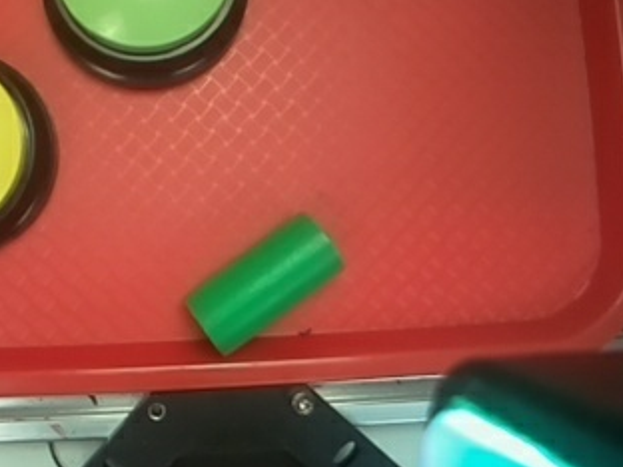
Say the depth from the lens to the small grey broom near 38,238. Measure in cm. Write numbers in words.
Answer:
Can't see any small grey broom.
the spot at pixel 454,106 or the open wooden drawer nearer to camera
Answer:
Not in the image.
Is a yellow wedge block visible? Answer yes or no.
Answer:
No.
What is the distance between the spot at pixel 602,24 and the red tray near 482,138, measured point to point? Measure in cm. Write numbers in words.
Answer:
Eight centimetres.
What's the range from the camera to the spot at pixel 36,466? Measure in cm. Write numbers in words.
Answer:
Twenty-six centimetres.
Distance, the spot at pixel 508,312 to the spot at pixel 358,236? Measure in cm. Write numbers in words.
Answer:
Seven centimetres.
